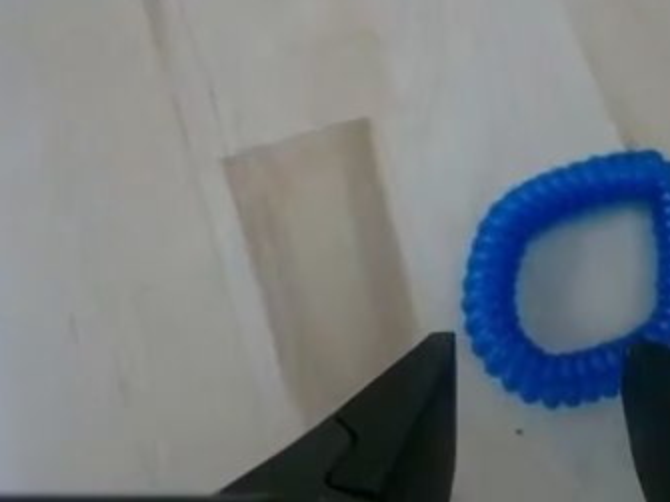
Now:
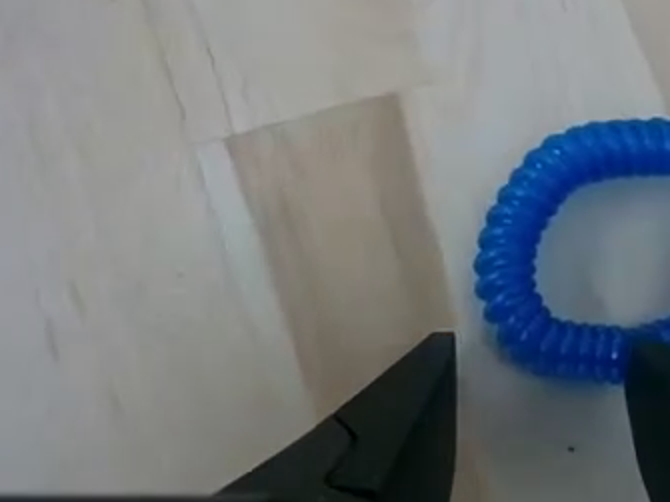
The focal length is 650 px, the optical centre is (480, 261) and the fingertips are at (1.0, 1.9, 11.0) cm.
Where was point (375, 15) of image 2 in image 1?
[350, 50]
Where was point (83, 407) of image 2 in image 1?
[99, 397]
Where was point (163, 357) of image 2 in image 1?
[165, 353]
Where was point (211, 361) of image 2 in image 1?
[205, 357]
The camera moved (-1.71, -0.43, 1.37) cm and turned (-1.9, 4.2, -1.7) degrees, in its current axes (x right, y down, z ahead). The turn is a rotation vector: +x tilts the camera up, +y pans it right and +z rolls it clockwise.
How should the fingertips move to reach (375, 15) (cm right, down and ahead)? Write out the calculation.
Same point in image 1: (350, 50)
Lens distortion: small
Corrected for the turn = (350, 50) rotated by (1.9, -4.2, 1.7) degrees = (305, 17)
Parallax in x = 305 − 375 = -70 px
Pixels from centre = 305 − 480 = -175 px
Depth = (focal length × move right − pixels from centre × move ahead) ÷ parallax = (650 × (-1.71) − (-175) × 1.37) ÷ (-70) = (-1111.5 − (-239.75)) ÷ (-70) = -871.75 ÷ (-70) = 12.5 cm
Right of the camera = (x − centre x) × depth ÷ focal length = (375 − 480) × 12.5 ÷ 650 = -2.0 cm
Down from the camera = (y − centre y) × depth ÷ focal length = (15 − 261) × 12.5 ÷ 650 = -4.7 cm
From the fingertips = (right, down, depth) − fingertips = (-2.0, -4.7, 12.5) − (1.0, 1.9, 11.0) = (-3.0, -6.6, 1.5) cm
Between the fingers? no
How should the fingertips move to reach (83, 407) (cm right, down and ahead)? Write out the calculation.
Same point in image 1: (99, 397)
Lens distortion: small
Corrected for the turn = (99, 397) rotated by (1.9, -4.2, 1.7) degrees = (31, 368)
Parallax in x = 31 − 83 = -52 px
Pixels from centre = 31 − 480 = -449 px
Depth = (focal length × move right − pixels from centre × move ahead) ÷ parallax = (650 × (-1.71) − (-449) × 1.37) ÷ (-52) = (-1111.5 − (-615.13)) ÷ (-52) = -496.37 ÷ (-52) = 9.5 cm
Right of the camera = (x − centre x) × depth ÷ focal length = (83 − 480) × 9.5 ÷ 650 = -5.8 cm
Down from the camera = (y − centre y) × depth ÷ focal length = (407 − 261) × 9.5 ÷ 650 = 2.1 cm
From the fingertips = (right, down, depth) − fingertips = (-5.8, 2.1, 9.5) − (1.0, 1.9, 11.0) = (-6.8, 0.2, -1.5) cm
Between the fingers? no
